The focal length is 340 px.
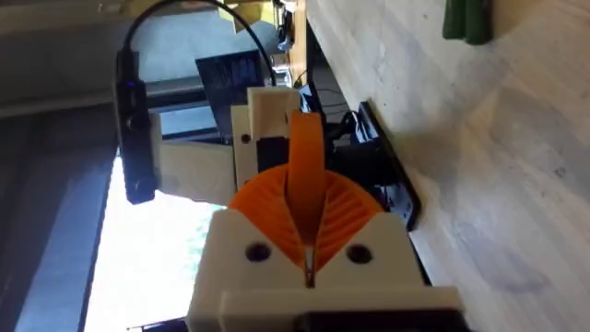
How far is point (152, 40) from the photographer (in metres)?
2.67

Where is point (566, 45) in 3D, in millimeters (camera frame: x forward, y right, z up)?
(182, 145, 63)

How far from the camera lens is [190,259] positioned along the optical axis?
2.40m

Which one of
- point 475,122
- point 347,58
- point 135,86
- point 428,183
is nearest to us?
point 475,122

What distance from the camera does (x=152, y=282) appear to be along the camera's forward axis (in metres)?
2.29

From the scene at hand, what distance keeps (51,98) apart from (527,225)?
366.9 cm

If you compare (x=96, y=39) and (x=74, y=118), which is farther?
(x=74, y=118)

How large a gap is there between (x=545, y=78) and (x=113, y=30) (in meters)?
3.00

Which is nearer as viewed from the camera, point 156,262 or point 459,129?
point 459,129

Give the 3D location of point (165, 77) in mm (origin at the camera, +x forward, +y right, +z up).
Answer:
(2970, -1176, 743)

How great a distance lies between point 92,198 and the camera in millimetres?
2581

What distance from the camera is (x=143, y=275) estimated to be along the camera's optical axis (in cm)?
231.4

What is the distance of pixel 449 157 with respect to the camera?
0.31 metres

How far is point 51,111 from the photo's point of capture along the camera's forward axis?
3031mm

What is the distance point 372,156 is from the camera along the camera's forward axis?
44.6 centimetres

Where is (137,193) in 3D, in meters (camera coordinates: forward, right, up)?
(0.339, -0.162, -0.032)

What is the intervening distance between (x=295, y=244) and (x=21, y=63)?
346.3cm

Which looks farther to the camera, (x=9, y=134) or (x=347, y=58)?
(x=9, y=134)

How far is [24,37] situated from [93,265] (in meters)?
1.77

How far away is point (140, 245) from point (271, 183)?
261.4 centimetres

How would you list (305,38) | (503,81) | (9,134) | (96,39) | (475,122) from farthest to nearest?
(9,134)
(96,39)
(305,38)
(475,122)
(503,81)

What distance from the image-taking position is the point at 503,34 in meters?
0.22

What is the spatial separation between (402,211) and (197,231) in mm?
2333
